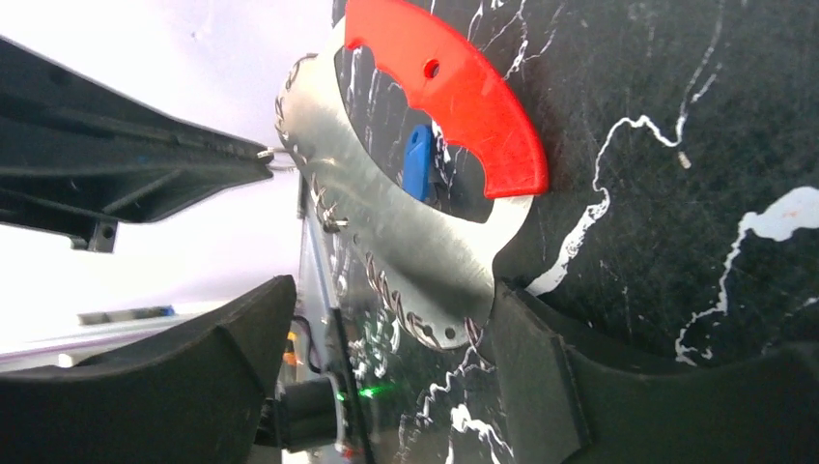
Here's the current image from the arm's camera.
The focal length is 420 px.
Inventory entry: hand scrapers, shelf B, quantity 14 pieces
Operator: What is the depth gap between the gripper fingertips and the spot at [416, 159], along the approach direction only?
Robot: Ignoring sideways offset, the spot at [416, 159] is ahead of the fingertips along the approach axis by 3 inches.
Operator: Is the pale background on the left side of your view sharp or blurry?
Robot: It is blurry and looks bright and washed out.
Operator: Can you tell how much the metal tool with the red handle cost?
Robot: No, I can't tell its price from the photo.
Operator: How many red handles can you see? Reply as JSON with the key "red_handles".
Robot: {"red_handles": 1}
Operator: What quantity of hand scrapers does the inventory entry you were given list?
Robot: The entry lists 14 pieces.
